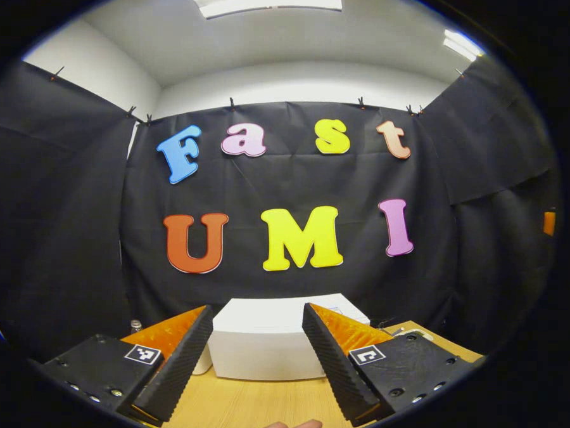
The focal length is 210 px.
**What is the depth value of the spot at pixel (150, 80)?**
Around 127.3 centimetres.

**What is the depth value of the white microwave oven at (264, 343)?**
Around 37.8 centimetres.

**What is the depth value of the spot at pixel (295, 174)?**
Around 90.6 centimetres.

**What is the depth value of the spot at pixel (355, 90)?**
Around 120.4 centimetres.

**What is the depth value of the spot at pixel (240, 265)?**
Around 80.2 centimetres.

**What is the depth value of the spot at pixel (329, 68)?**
Around 138.1 centimetres.

